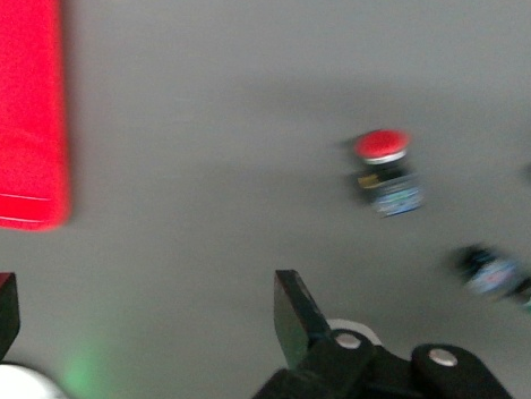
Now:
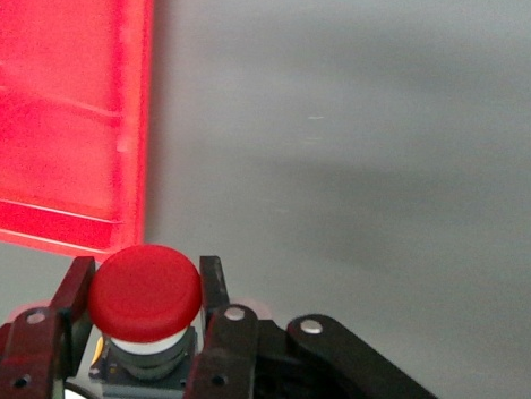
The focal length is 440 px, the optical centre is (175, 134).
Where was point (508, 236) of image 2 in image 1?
[338, 180]
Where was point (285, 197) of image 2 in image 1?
[175, 165]
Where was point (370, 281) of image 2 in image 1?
[249, 230]
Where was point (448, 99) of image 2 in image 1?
[274, 78]
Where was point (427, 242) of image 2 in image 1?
[283, 192]
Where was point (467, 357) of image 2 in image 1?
[333, 289]
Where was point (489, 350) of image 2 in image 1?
[347, 280]
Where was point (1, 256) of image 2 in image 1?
out of view
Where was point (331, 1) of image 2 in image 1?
[182, 13]
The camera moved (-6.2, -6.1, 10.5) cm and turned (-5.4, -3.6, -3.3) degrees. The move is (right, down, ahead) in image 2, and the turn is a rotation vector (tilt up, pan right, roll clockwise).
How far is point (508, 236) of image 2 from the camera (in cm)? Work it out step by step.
Same point in image 1: (338, 180)
Lens distortion: small
With the camera's turn undone = (338, 180) rotated by (5.4, 3.6, 3.3) degrees = (367, 149)
Parallax in x = 367 - 508 = -141 px
Pixels from centre = 367 - 175 = 192 px
Depth = (focal length * move right - pixels from centre * move ahead) / parallax = (440 * (-6.2) - 192 * 10.5) / (-141) = (-2728 - 2016) / (-141) = -4744 / (-141) = 33.6 cm
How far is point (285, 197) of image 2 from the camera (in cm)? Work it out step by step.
Same point in image 1: (175, 165)
Lens distortion: small
With the camera's turn undone = (175, 165) rotated by (5.4, 3.6, 3.3) degrees = (202, 124)
Parallax in x = 202 - 285 = -83 px
Pixels from centre = 202 - 175 = 27 px
Depth = (focal length * move right - pixels from centre * move ahead) / parallax = (440 * (-6.2) - 27 * 10.5) / (-83) = (-2728 - 283.5) / (-83) = -3011.5 / (-83) = 36.3 cm
